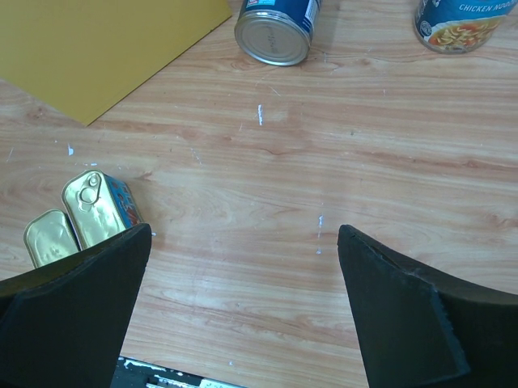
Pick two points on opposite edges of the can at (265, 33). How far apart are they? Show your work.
Physical size ≈ 8.4 cm
Opposite edges: (235, 33), (313, 33)
Size in pixels = 313 - 235 = 78 px
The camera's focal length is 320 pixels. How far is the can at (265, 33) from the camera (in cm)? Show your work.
Depth = focal length · physical size / size in pixels = 320 · 8.4 / 78 = 34.5 cm
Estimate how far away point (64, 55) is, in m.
0.312
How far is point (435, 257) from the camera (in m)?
0.310
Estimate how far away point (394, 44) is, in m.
0.361
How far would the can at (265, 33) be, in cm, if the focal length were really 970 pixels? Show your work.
Depth = focal length · physical size / size in pixels = 970 · 8.4 / 78 = 104.5 cm
